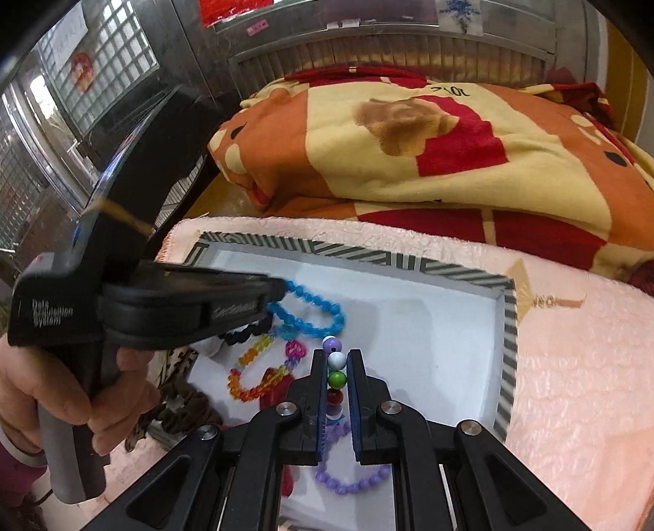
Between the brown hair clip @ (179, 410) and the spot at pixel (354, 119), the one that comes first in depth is the brown hair clip @ (179, 410).
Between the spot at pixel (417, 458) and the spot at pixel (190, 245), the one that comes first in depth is the spot at pixel (417, 458).
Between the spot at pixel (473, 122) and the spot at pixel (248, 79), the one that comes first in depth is the spot at pixel (473, 122).
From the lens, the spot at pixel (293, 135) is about 22.9 cm away.
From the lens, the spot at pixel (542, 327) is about 17.0 cm away.
